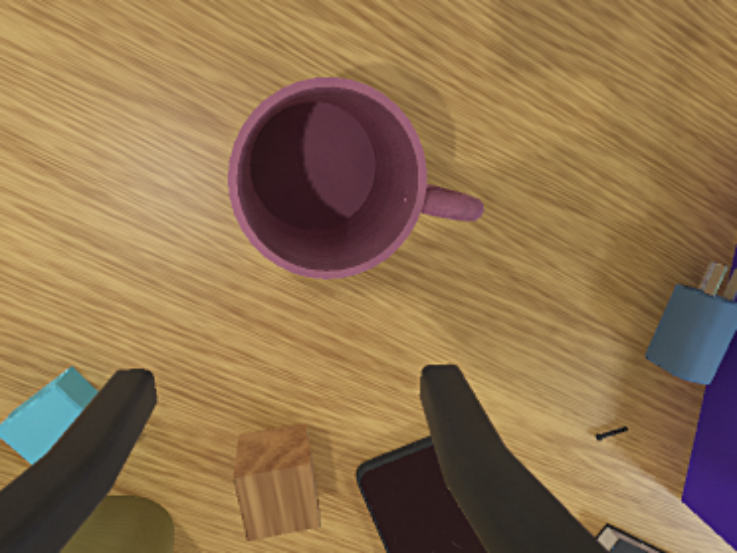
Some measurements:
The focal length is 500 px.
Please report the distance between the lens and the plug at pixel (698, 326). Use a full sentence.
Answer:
The distance between the lens and the plug at pixel (698, 326) is 11.2 inches.
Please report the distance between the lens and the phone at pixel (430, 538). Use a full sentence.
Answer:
The distance between the lens and the phone at pixel (430, 538) is 12.6 inches.
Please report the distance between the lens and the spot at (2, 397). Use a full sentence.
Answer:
The distance between the lens and the spot at (2, 397) is 10.1 inches.
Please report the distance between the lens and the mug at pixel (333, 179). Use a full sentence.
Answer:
The distance between the lens and the mug at pixel (333, 179) is 9.9 inches.
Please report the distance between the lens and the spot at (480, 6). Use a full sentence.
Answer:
The distance between the lens and the spot at (480, 6) is 9.7 inches.
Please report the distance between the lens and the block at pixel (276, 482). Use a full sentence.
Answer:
The distance between the lens and the block at pixel (276, 482) is 10.0 inches.
